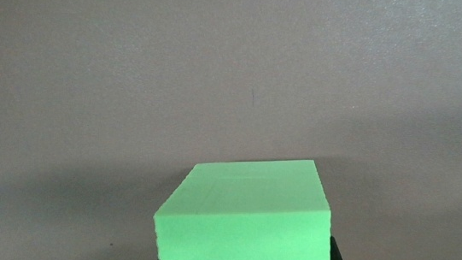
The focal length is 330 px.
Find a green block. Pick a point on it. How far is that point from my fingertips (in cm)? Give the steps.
Where the fingertips would meet: pixel (253, 249), depth: about 16.4 cm
Green block: pixel (243, 227), depth: about 11.1 cm
Forward = object depth - fingertip depth = 11.1 - 16.4 = -5.3 cm
Right of the fingertips: about 0.0 cm
Down from the fingertips: about -2.7 cm
Straight-line distance = sqrt(forward^2 + right^2 + down^2) = sqrt((-5.3)^2 + 0.0^2 + (-2.7)^2) = 5.9 cm
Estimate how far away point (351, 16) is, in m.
0.186
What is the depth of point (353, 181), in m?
0.194
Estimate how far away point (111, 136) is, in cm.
19.2
